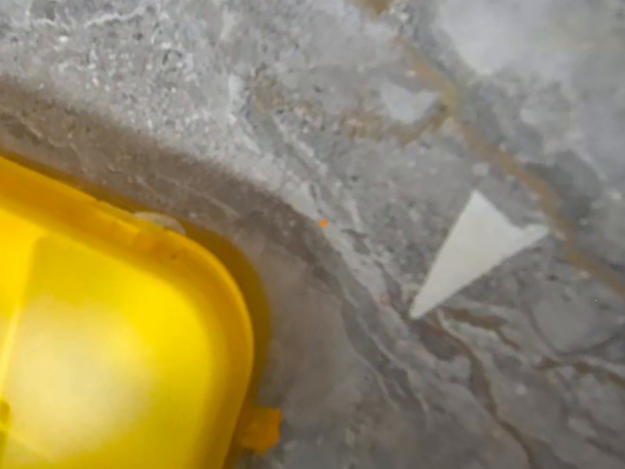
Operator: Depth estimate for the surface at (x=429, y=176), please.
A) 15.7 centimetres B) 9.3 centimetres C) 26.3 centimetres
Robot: B)
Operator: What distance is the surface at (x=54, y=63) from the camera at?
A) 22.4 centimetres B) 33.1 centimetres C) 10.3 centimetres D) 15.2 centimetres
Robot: C)
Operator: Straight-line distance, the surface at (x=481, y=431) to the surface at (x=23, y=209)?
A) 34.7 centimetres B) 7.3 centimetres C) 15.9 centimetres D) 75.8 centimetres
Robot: B)
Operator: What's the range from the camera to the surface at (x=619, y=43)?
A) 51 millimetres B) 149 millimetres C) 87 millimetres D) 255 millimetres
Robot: C)
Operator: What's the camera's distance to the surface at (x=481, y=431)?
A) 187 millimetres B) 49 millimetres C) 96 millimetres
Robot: C)
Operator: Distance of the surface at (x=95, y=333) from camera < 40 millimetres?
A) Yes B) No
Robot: B)
